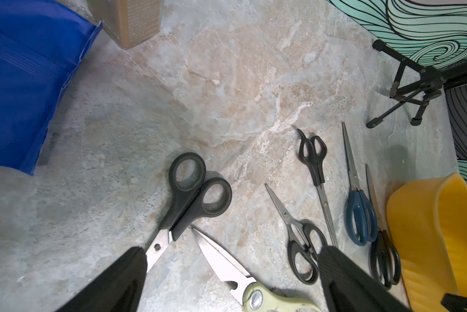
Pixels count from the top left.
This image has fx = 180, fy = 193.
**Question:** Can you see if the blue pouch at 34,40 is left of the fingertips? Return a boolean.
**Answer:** true

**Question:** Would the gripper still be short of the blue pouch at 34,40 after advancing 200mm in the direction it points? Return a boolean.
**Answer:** false

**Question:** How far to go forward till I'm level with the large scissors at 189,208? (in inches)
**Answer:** 2.3in or so.

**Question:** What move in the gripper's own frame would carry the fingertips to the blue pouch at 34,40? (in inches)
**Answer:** In the end effector's own frame, reaching the blue pouch at 34,40 takes a move of 5.0in to the left, 3.7in up and 2.9in forward.

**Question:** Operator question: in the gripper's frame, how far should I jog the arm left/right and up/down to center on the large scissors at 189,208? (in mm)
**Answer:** Move the gripper 37mm to the left and 24mm down.

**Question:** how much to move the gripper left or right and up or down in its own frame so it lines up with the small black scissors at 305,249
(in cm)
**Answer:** You'd move 8.7cm to the right and 10.6cm down.

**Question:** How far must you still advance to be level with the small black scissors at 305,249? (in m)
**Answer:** 0.083m from the fingertips.

